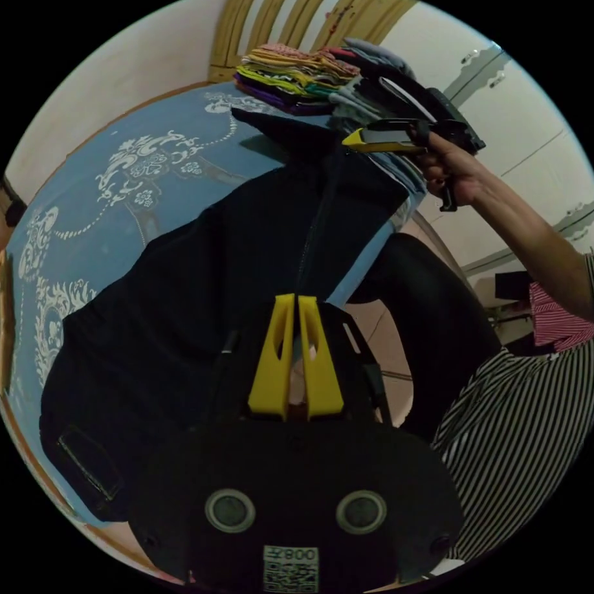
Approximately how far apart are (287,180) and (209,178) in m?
0.183

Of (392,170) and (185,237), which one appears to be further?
(392,170)

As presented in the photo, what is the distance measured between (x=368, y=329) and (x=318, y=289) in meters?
0.953

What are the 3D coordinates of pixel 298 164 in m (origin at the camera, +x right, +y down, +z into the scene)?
(0.005, -0.349, 0.408)

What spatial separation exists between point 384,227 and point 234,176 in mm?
396

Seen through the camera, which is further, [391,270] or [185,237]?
[391,270]

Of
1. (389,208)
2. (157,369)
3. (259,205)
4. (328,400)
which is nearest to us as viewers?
(328,400)

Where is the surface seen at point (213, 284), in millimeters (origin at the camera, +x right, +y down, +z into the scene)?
(-129, -20, 264)

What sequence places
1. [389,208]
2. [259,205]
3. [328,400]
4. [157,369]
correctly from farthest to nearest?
1. [389,208]
2. [259,205]
3. [157,369]
4. [328,400]

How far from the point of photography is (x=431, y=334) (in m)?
0.328

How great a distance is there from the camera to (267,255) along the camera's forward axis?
0.308 metres

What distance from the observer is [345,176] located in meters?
0.450

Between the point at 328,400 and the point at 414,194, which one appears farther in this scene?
the point at 414,194

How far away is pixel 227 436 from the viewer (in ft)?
0.149

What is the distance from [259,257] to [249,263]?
0.021 meters

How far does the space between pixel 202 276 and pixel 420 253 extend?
1.551 feet

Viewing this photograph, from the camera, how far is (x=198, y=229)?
0.268 meters

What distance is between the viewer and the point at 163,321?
23.2cm

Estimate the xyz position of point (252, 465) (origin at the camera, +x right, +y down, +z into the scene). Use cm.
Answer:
(-1.3, 4.9, 3.8)

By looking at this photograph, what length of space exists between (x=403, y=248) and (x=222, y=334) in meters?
0.452

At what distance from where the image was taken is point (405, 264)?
1.307ft

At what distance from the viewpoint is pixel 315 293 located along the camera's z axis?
0.317 metres

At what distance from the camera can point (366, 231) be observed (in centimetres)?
40.5
